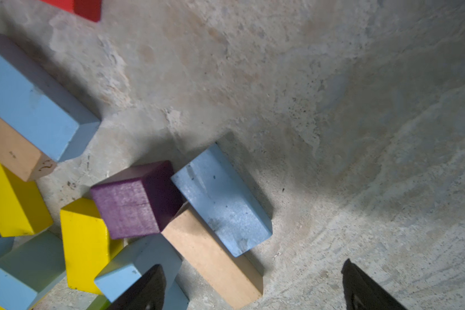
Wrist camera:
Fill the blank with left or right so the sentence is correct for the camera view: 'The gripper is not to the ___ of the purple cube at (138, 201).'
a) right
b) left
b
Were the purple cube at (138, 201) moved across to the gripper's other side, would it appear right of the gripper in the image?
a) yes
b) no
a
